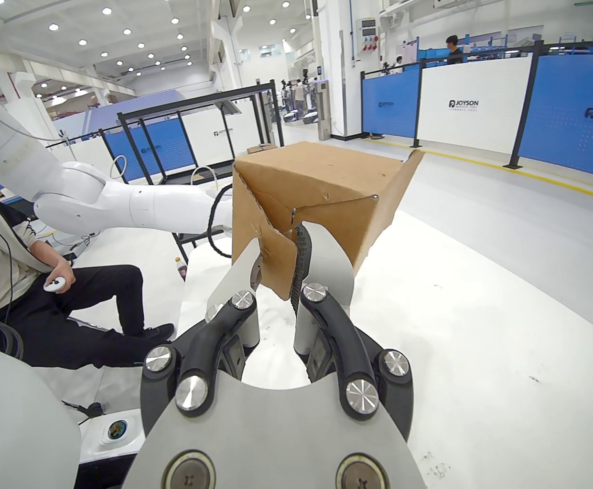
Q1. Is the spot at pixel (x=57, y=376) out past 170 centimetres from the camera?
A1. no

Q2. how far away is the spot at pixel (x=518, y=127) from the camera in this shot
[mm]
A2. 1828 millimetres

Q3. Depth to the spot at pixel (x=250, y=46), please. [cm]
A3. 390.3 centimetres

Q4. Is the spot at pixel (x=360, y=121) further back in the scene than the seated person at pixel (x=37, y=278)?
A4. yes

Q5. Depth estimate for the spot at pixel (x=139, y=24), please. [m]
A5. 3.513 metres

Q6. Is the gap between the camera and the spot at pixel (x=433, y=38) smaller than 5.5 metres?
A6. yes

